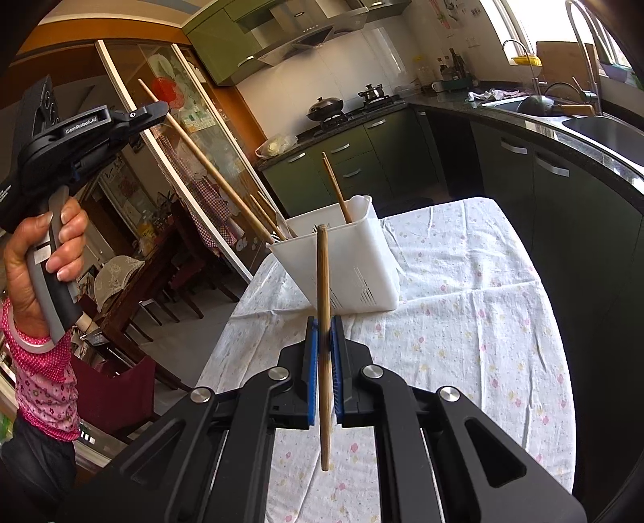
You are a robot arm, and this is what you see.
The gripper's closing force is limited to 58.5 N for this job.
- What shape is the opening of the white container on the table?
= Roughly rectangular
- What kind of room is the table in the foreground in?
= It is in a kitchen with green cabinets and dark countertops.
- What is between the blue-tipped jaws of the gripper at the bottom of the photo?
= A thin brown stick, held upright, is between the jaws.
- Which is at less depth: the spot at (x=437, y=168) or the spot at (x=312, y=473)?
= spot at (x=312, y=473)
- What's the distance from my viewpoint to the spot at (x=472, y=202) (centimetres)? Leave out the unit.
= 43.1
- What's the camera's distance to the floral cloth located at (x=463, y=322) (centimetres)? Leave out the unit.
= 27.0
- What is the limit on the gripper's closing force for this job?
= The closing force is limited to 58.5 N.
